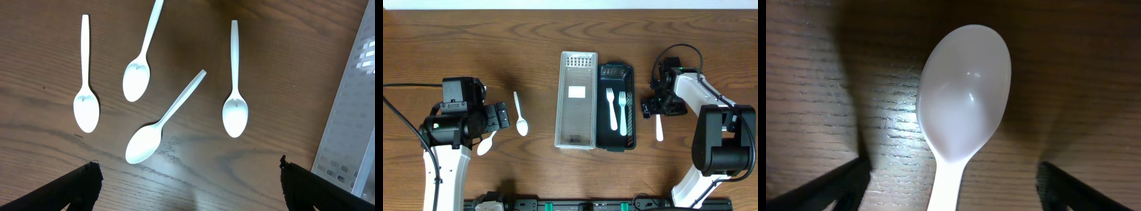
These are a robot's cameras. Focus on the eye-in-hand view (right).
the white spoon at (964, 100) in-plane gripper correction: 0.5 cm right; 4.3 cm up
